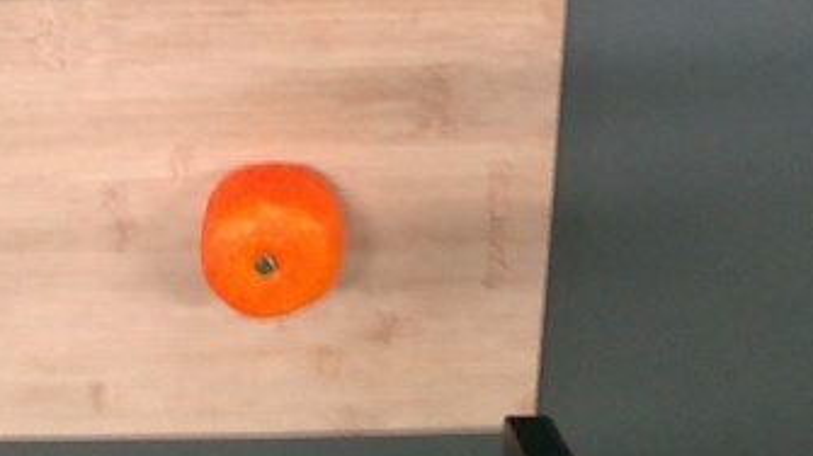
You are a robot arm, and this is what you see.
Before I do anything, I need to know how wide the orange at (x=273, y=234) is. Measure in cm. 6.4 cm wide.
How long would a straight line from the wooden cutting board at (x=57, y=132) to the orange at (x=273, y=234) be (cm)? I get 12.2 cm.
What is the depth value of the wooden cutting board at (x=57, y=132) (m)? The wooden cutting board at (x=57, y=132) sits about 0.454 m away.
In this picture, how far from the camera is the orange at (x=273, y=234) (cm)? The camera is 40.9 cm from the orange at (x=273, y=234).
